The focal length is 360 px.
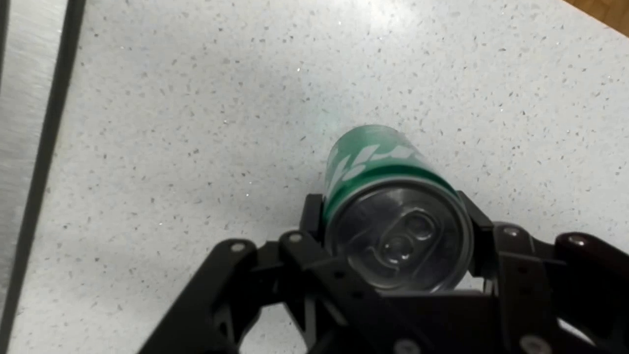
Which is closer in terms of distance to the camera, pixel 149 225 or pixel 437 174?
pixel 437 174

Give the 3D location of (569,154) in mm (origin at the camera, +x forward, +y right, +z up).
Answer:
(253, 177, 17)

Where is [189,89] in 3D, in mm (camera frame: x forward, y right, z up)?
(207, -73, 51)

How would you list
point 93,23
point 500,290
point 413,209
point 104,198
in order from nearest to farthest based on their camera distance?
point 500,290
point 413,209
point 93,23
point 104,198

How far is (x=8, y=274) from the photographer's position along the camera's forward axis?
22.1 centimetres

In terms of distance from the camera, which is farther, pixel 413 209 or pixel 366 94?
pixel 366 94

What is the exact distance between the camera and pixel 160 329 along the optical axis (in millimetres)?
85

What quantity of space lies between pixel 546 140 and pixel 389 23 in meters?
0.14

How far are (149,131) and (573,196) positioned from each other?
0.962ft

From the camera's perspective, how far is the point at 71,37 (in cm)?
19.0

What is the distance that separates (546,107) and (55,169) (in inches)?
12.17

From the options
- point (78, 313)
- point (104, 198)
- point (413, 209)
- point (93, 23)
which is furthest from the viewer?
point (78, 313)

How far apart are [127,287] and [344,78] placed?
0.641 ft

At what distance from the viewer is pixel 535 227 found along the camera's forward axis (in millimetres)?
268

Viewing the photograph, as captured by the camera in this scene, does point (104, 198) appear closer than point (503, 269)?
No

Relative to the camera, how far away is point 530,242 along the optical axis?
0.397ft

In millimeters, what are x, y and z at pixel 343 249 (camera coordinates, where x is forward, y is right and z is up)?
(143, 11, -28)

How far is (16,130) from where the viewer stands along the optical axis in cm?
19.8

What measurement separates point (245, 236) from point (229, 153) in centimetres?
5.7

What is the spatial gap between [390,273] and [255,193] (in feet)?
0.37

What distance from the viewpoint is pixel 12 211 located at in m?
0.21

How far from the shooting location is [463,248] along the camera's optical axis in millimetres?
138

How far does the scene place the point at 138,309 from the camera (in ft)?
0.80
